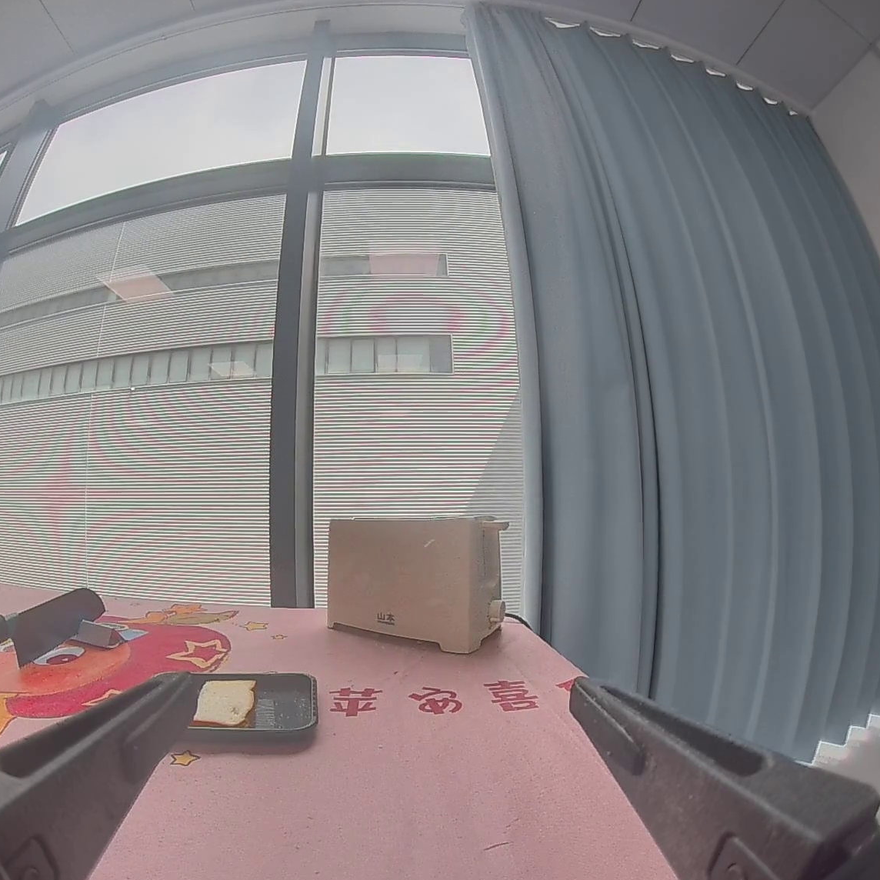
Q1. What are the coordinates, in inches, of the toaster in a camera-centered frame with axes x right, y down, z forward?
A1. (1.3, 4.6, 19.3)

